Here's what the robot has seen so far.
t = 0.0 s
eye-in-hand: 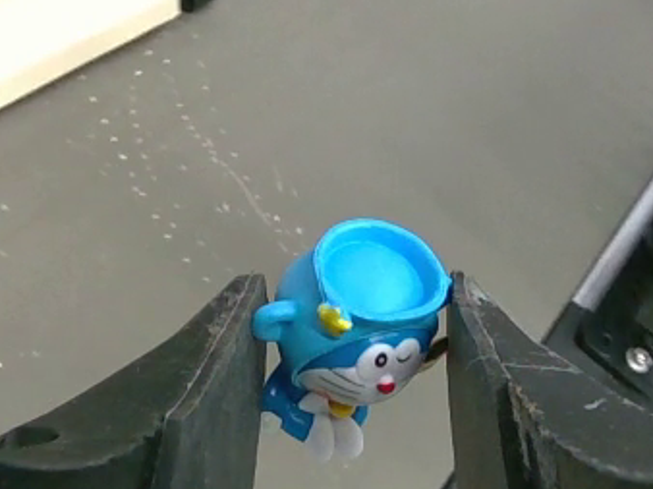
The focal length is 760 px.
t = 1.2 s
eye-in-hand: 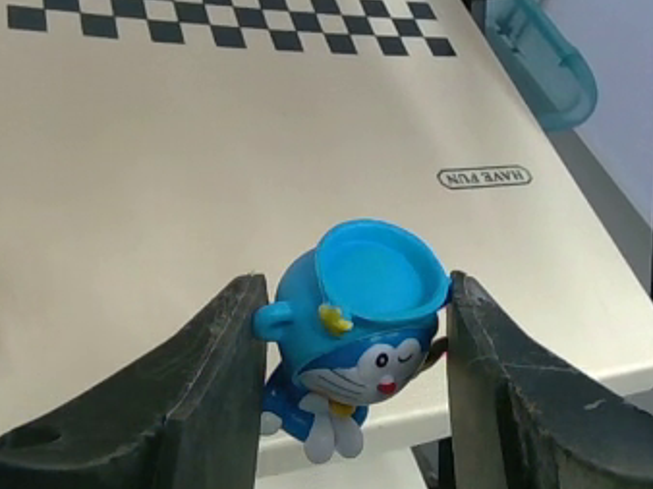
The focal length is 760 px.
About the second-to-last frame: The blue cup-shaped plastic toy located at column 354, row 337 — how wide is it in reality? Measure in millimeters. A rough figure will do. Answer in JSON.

{"answer_mm": 27}

